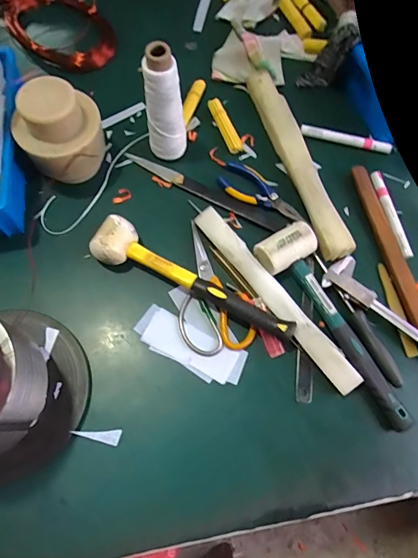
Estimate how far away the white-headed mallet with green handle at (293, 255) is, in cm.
49.1
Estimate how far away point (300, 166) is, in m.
0.575
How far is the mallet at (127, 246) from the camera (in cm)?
50.9
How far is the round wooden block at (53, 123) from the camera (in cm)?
53.4
